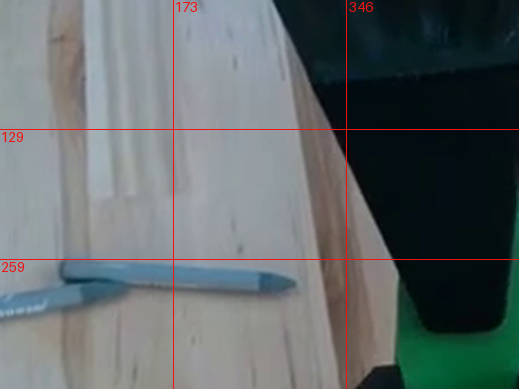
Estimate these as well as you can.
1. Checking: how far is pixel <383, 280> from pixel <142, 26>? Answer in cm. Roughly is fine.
16cm
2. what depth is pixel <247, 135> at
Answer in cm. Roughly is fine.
32cm
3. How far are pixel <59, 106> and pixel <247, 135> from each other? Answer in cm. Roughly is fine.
8cm
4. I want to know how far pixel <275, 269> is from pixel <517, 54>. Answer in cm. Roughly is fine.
22cm
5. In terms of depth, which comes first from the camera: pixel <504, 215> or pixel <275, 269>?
pixel <504, 215>
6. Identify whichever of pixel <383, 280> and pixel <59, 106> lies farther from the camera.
pixel <59, 106>
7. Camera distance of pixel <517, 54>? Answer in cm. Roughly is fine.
7cm
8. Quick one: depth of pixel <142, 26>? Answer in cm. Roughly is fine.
35cm
